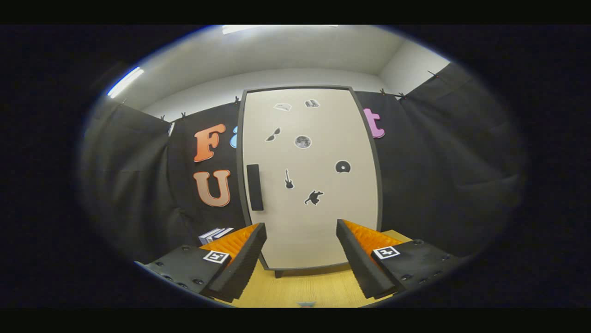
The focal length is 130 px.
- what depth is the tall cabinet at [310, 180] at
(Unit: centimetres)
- 29.0 cm
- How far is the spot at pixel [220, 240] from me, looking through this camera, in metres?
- 0.086 m
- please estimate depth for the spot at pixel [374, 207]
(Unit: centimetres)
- 27.3 cm
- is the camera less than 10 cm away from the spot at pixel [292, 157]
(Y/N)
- N
